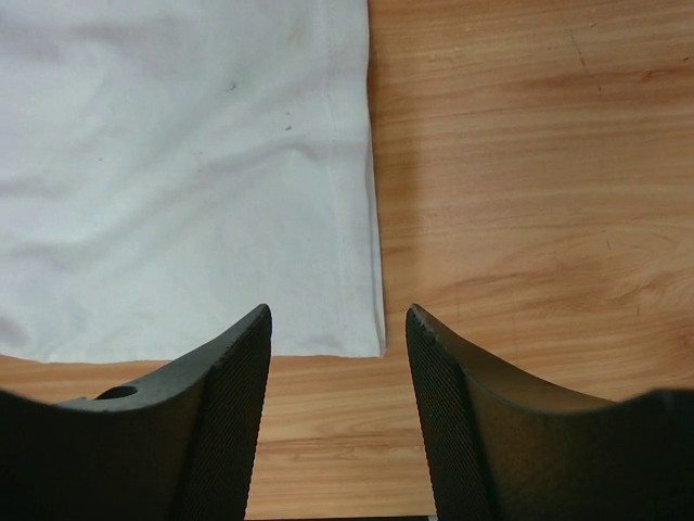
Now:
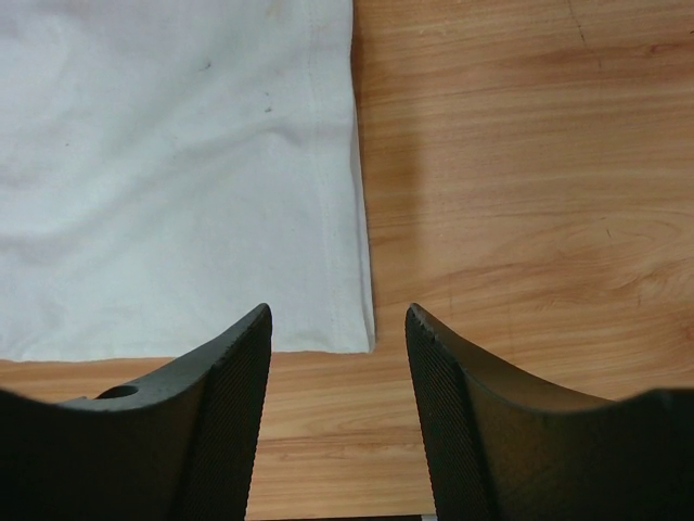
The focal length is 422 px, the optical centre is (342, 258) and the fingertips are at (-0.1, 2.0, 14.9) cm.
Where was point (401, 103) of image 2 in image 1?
[413, 122]
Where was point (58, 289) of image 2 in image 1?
[85, 294]
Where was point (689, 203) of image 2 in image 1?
[685, 217]
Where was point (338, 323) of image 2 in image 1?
[351, 328]
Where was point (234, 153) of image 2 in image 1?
[256, 168]
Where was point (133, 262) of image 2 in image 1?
[158, 269]
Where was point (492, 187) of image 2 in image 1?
[498, 201]
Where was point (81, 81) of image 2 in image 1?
[115, 101]
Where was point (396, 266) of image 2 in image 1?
[406, 275]
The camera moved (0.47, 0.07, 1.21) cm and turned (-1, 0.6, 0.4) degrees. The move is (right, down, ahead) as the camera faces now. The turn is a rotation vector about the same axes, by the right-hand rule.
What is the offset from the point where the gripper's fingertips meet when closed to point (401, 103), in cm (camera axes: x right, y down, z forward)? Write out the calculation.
In image 1: (413, 122)
Lens distortion: small, but the shift is too small to rely on once the turn is undone
Depth: about 18.3 cm
Right of the camera = (x - centre x) * depth / focal length = (401 - 342) * 18.3 / 422 = 2.6 cm
Down from the camera = (y - centre y) * depth / focal length = (103 - 258) * 18.3 / 422 = -6.7 cm
From the fingertips = (right, down, depth) - fingertips = (2.6, -6.7, 18.3) - (-0.1, 2.0, 14.9) = (2.7, -8.7, 3.4) cm
If I closed now, would that point be between the fingertips? no
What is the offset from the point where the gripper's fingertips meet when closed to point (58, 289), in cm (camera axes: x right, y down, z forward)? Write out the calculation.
In image 1: (85, 294)
Lens distortion: small, but the shift is too small to rely on once the turn is undone
Depth: about 22.8 cm
Right of the camera: about -15.6 cm
Down from the camera: about 1.7 cm
From the fingertips = (right, down, depth) - fingertips = (-15.6, 1.7, 22.8) - (-0.1, 2.0, 14.9) = (-15.5, -0.3, 7.9) cm
If I closed now, would that point be between the fingertips? no
